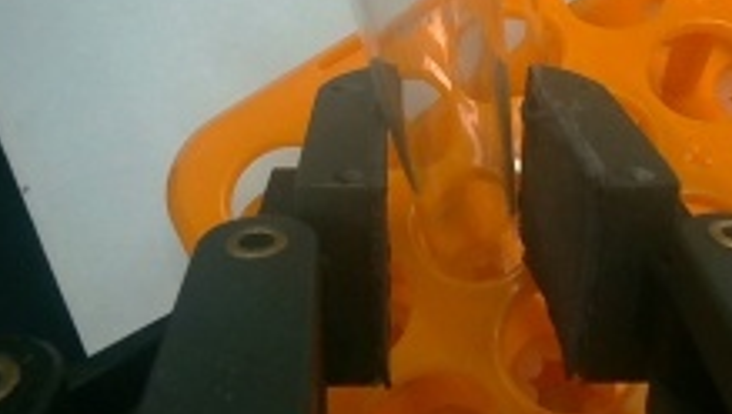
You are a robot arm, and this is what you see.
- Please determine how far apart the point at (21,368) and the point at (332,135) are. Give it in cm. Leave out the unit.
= 4.0
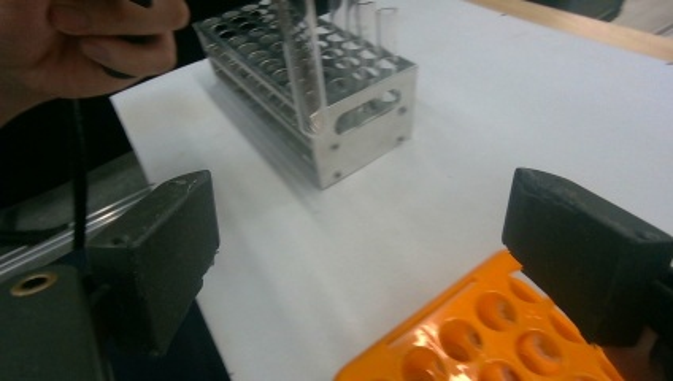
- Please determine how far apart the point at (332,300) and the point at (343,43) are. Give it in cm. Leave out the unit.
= 21.7
